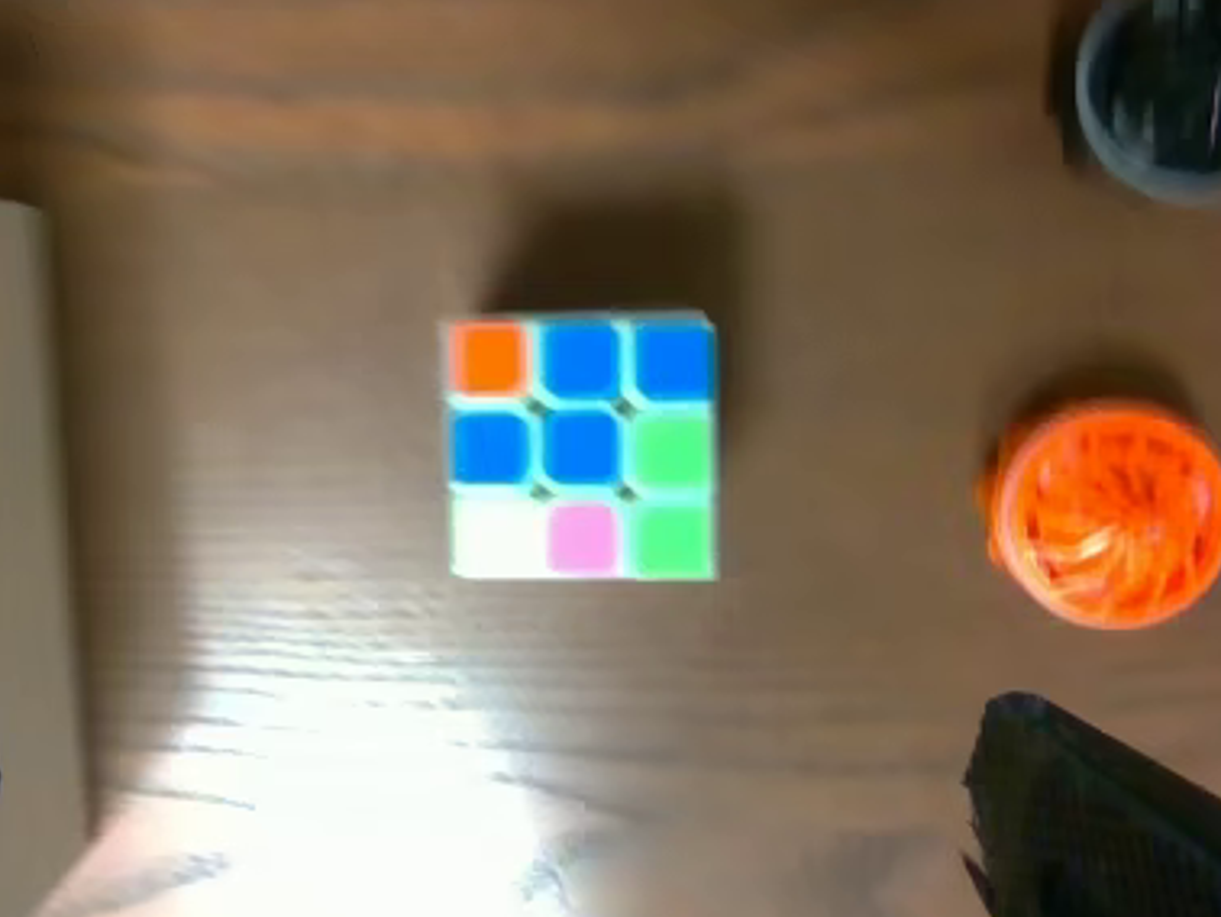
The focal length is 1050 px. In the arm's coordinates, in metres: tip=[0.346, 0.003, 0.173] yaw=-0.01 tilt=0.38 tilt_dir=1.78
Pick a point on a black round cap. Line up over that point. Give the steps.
Black round cap: at (1196, 72)
Going straight down, the gripper lands at: (528, 509)
Gap right in the image ≈ 0.150 m
Gap up in the image ≈ 0.097 m
Image right, in the arm's axes = (cos(yaw), sin(yaw)) = (cos(-0.01), sin(-0.01)) = (1.000, -0.010)
Image up, in the arm's axes = (-sin(yaw), cos(yaw)) = (0.010, 1.000)
Move = gap right × image right + gap up × image up = 0.150 × (1.000, -0.010) + 0.097 × (0.010, 1.000) = (0.151, 0.096) m
New position = tip + move = (0.346, 0.003) + (0.151, 0.096) = (0.497, 0.099) m
Length of the move = √(0.151² + 0.096²) = 0.179 m
Already lined up (within 0.02 m)? 0.179 ≥ 0.02, so no
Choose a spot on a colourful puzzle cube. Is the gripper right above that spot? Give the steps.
Colourful puzzle cube: at (583, 443)
Going straight down, the gripper lands at: (528, 509)
Gap right in the image ≈ 0.011 m
Gap up in the image ≈ 0.014 m
Image right, in the arm's axes = (cos(yaw), sin(yaw)) = (cos(-0.01), sin(-0.01)) = (1.000, -0.010)
Image up, in the arm's axes = (-sin(yaw), cos(yaw)) = (0.010, 1.000)
Move = gap right × image right + gap up × image up = 0.011 × (1.000, -0.010) + 0.014 × (0.010, 1.000) = (0.011, 0.014) m
New position = tip + move = (0.346, 0.003) + (0.011, 0.014) = (0.357, 0.017) m
Length of the move = √(0.011² + 0.014²) = 0.018 m
Lined up (within 0.02 m)? 0.018 < 0.02, so yes
